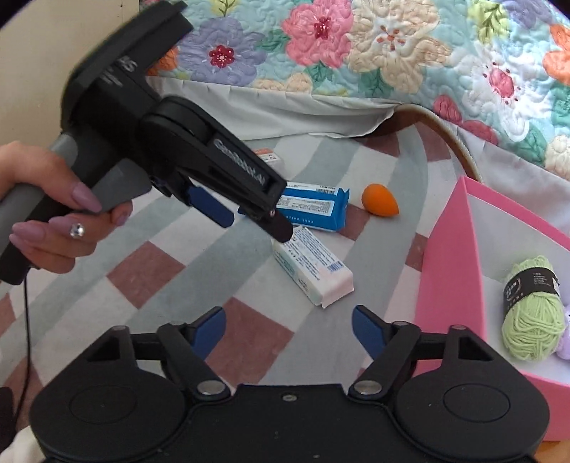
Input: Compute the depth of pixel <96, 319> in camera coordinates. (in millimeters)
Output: 203 mm, roughly.
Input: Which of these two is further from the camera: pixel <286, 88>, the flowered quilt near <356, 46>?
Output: Pixel <286, 88> is further.
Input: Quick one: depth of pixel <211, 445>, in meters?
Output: Depth: 0.039 m.
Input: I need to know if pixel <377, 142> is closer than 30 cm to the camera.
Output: No
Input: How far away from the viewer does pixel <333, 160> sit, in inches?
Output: The camera is 16.0 in from pixel <333, 160>.
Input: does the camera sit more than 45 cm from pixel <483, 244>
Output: No
